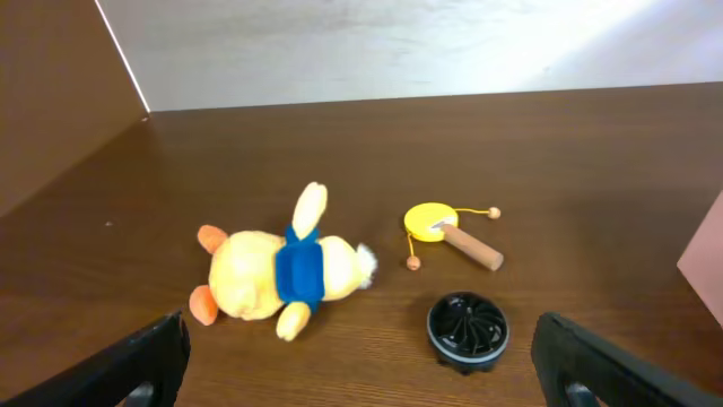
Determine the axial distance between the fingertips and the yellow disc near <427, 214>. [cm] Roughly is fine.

24 cm

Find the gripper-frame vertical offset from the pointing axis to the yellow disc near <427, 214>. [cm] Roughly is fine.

down: 9 cm

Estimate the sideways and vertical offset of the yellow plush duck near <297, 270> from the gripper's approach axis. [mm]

left: 46 mm and down: 85 mm

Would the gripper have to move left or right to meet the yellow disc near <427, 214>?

right

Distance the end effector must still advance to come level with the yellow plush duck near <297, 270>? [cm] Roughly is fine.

14 cm

